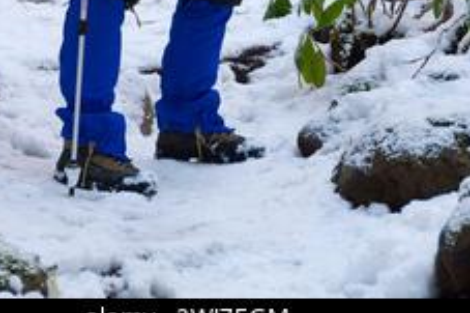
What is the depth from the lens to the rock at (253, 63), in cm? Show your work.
Opposite edges: (232, 74), (276, 45)
Physical span across the line of sight: about 22.3 cm
Span in the image = sqrt((276 - 232)^2 + (74 - 45)^2) = 53 px
Focal length: about 2530 px
Depth = focal length * physical span / span in the image = 2530 * 22.3 / 53 = 1064.5 cm
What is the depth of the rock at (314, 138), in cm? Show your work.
Opposite edges: (308, 123), (308, 158)
Physical span across the line of sight: about 11.5 cm
Span in the image = 158 - 123 = 35 px
Depth = focal length * physical span / span in the image = 2530 * 11.5 / 35 = 831.3 cm
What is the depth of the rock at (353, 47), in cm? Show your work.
Opposite edges: (346, 21), (346, 71)
Physical span across the line of sight: about 19.6 cm
Span in the image = 71 - 21 = 50 px
Depth = focal length * physical span / span in the image = 2530 * 19.6 / 50 = 991.8 cm
